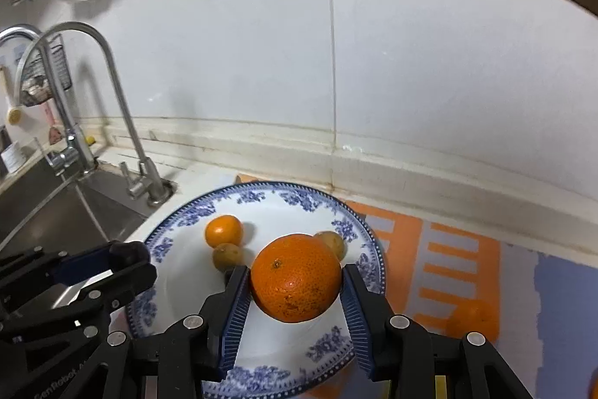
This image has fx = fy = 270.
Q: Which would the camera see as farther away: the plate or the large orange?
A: the plate
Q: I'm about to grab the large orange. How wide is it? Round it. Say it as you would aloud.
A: four centimetres
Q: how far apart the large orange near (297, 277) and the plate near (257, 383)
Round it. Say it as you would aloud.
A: nine centimetres
